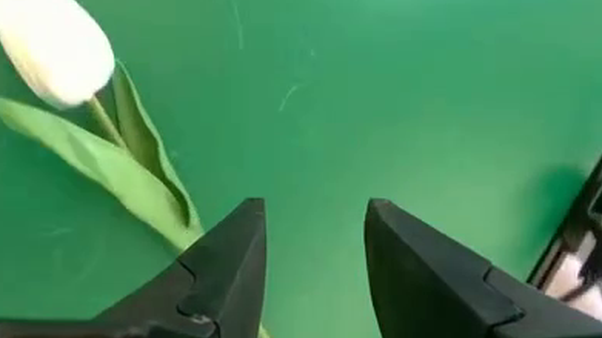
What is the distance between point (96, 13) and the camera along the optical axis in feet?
0.60

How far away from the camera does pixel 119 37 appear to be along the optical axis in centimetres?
18.9

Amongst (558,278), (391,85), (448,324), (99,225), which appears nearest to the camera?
(448,324)

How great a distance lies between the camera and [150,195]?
0.19 meters

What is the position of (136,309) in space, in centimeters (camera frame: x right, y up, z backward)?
(-2.0, -1.7, -6.0)

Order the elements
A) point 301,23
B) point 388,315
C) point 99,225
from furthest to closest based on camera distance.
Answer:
point 301,23 → point 99,225 → point 388,315

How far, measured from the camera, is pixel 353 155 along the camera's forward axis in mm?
267

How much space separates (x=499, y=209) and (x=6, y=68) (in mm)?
303

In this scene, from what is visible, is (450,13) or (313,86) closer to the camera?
(313,86)

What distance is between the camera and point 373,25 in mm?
267

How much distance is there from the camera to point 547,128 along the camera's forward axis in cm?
37.2

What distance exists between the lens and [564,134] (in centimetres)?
38.6

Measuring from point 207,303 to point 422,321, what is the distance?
0.03 metres

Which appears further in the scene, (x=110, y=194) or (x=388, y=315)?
(x=110, y=194)

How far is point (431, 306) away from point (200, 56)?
0.17 meters

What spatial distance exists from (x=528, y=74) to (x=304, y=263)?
0.707 feet

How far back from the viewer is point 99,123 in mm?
184

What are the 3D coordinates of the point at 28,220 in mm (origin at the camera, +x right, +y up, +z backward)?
(-101, -19, -177)

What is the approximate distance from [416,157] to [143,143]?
162mm

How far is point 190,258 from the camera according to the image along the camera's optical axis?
0.07m

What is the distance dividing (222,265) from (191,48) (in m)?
0.15

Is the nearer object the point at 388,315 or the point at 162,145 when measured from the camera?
the point at 388,315

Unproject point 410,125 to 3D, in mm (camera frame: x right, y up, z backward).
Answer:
(61, 25, -290)
